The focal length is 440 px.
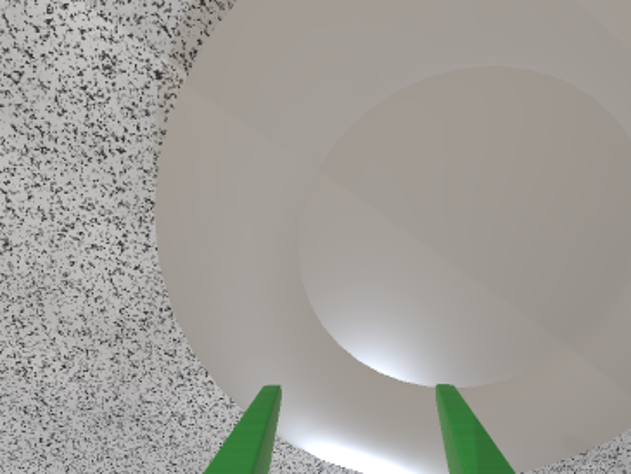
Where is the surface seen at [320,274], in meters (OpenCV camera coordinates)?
(0.003, 0.017, 0.200)

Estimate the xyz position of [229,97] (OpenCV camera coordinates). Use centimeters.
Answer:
(-3.0, -5.0, 16.4)

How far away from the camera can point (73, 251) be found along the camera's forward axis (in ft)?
0.68

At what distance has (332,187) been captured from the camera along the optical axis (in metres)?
0.18

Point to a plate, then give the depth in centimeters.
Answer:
(481, 185), 18.0 centimeters

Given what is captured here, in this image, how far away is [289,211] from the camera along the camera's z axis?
18.8cm

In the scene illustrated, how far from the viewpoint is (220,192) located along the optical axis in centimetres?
18.0

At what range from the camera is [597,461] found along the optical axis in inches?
9.57

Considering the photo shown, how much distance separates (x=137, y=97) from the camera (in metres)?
0.18

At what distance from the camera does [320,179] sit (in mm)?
183

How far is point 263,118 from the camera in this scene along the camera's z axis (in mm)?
168
